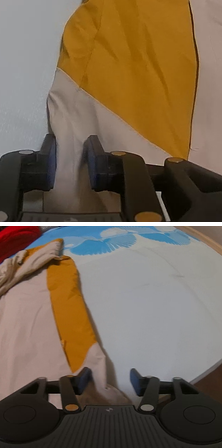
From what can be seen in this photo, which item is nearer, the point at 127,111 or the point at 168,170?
the point at 168,170

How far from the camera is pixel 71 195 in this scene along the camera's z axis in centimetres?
15.3

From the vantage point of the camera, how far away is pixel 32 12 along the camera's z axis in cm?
19.5

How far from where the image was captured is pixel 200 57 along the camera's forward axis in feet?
0.727

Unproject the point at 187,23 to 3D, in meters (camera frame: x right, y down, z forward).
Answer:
(0.073, -0.079, 0.228)

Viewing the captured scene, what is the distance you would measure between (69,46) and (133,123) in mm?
73

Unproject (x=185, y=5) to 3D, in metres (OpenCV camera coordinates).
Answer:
(0.076, -0.100, 0.235)

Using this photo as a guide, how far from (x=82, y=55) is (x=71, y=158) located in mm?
76

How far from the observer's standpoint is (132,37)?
0.201 m

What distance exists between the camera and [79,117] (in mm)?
170

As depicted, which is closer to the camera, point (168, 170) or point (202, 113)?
point (168, 170)

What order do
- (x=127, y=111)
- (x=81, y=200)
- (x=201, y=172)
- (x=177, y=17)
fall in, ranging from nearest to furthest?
(x=201, y=172)
(x=81, y=200)
(x=127, y=111)
(x=177, y=17)

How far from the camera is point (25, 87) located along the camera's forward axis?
0.178 metres

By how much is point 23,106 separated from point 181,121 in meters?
0.117

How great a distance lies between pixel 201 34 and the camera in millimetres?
232

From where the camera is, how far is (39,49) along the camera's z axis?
18.8 cm

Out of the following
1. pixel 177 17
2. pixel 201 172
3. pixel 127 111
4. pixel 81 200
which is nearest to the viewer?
pixel 201 172

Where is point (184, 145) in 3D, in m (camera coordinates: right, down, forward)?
(0.055, 0.027, 0.191)

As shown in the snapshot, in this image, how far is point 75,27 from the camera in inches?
7.60

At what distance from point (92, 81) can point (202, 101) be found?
95 millimetres

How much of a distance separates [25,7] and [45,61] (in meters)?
0.053

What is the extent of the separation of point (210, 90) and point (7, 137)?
0.548ft

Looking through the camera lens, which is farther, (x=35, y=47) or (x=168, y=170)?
(x=35, y=47)
